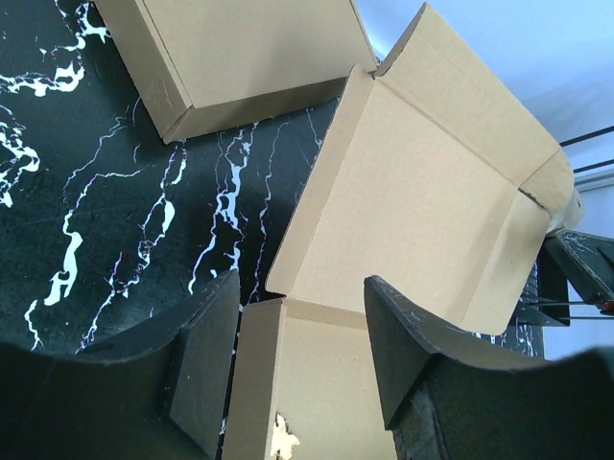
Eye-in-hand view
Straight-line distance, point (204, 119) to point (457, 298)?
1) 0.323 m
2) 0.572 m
1) 0.323 m
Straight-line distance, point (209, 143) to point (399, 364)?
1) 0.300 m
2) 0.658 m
1) 0.300 m
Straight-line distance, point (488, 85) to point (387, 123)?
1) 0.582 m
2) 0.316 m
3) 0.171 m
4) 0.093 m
4) 0.093 m
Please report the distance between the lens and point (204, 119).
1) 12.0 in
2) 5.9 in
1) 12.0 in
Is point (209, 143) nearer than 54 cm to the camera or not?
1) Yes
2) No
1) Yes
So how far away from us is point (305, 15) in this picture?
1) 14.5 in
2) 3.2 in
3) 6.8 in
1) 14.5 in
